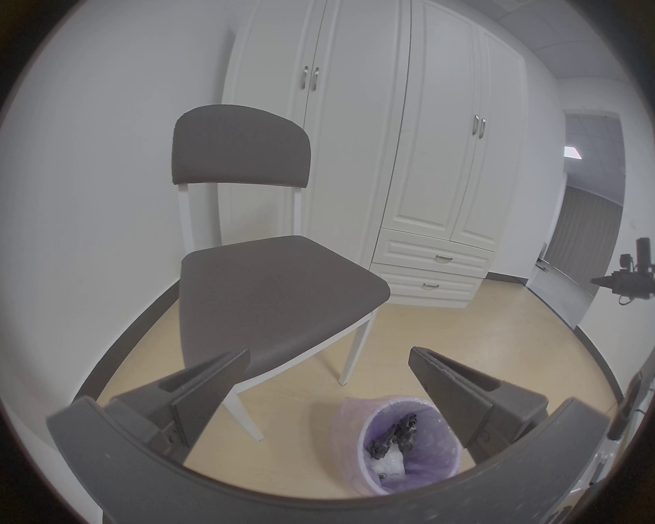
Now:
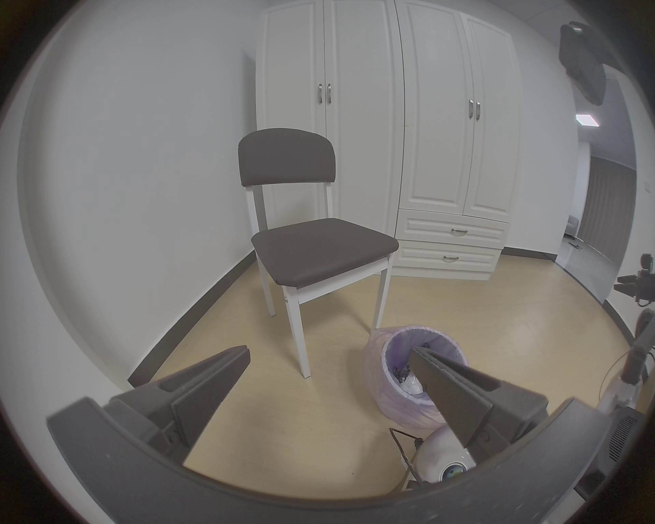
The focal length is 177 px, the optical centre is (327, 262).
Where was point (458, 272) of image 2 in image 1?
[436, 300]
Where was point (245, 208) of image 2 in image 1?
[197, 208]
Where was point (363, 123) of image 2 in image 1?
[352, 120]
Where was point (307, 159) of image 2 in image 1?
[273, 152]
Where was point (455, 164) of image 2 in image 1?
[450, 184]
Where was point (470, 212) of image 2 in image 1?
[458, 238]
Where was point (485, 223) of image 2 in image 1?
[471, 251]
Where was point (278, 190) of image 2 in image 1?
[236, 190]
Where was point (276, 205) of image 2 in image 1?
[232, 211]
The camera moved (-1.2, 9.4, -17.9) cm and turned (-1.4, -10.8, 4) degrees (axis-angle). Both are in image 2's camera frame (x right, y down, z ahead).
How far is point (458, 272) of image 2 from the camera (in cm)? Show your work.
Same point in image 1: (436, 300)
Lens distortion: too large to triangulate
Estimated depth ≈ 103.6 cm
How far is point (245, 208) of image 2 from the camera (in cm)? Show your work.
Same point in image 1: (197, 208)
Lens distortion: too large to triangulate
Estimated depth ≈ 114.3 cm
